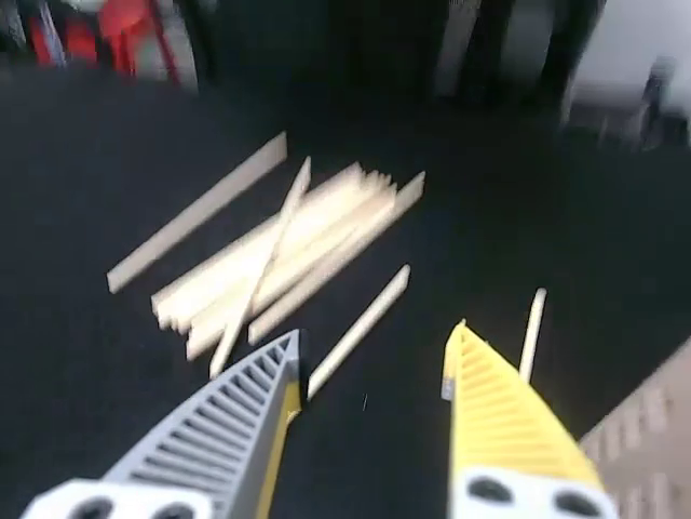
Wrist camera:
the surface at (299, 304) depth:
34.0 centimetres
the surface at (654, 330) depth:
31.7 centimetres
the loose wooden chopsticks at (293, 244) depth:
37.8 centimetres
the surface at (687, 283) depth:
33.9 centimetres
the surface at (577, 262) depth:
35.7 centimetres
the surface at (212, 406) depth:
9.9 centimetres
